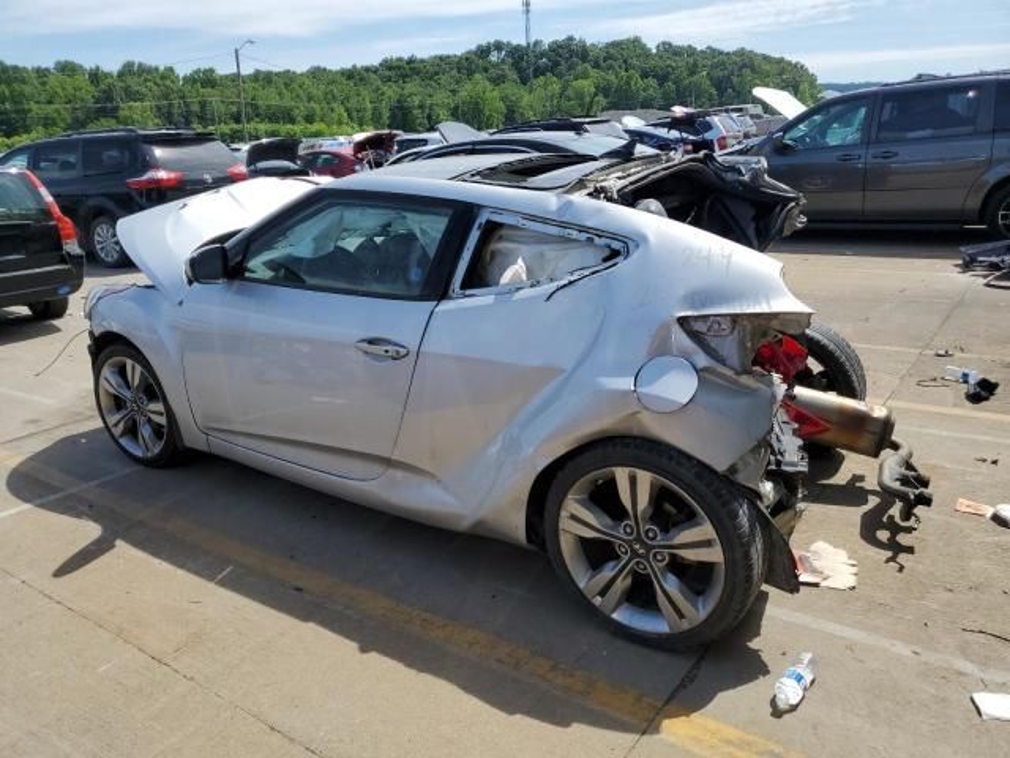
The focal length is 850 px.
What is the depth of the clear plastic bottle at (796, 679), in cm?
268.9
